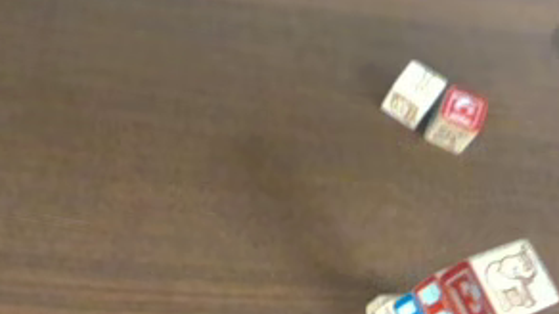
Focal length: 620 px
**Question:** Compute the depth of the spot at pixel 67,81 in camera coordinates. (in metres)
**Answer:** Approximately 0.453 metres

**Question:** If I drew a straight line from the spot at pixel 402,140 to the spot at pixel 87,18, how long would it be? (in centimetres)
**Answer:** Approximately 26.2 centimetres

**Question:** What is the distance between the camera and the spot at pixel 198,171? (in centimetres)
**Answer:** Approximately 43.6 centimetres

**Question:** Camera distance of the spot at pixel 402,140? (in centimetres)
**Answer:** Approximately 47.9 centimetres

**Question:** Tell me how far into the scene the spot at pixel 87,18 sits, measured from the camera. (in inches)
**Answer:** Approximately 19.0 inches

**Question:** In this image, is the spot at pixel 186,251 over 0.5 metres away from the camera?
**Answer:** No

